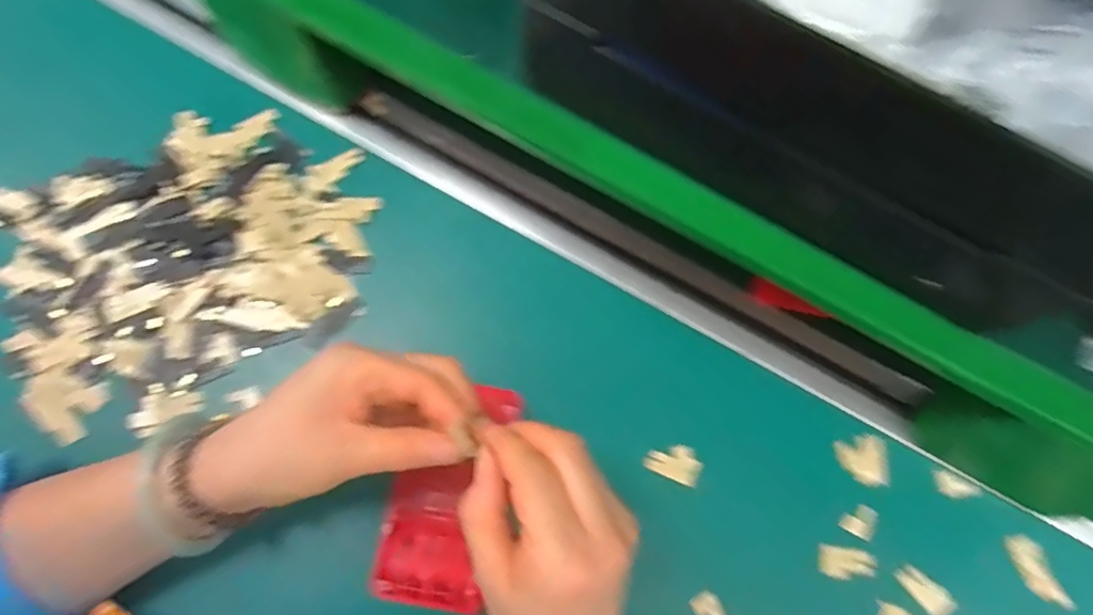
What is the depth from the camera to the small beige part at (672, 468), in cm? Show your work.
Opposite edges: (649, 451), (700, 473)
True size across the view ~ 3.4 cm
Size in the image = sqrt((700 - 649)**2 + (473 - 451)**2) = 56 px
Focal length ~ 600 px
Distance = focal length * true size / size in the image = 600 * 3.4 / 56 = 36.4 cm
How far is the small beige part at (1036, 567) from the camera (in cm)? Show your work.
Opposite edges: (1021, 534), (1065, 609)
True size across the view ~ 5.1 cm
Size in the image = sqrt((1065 - 1021)**2 + (609 - 534)**2) = 87 px
Distance = focal length * true size / size in the image = 600 * 5.1 / 87 = 35.2 cm
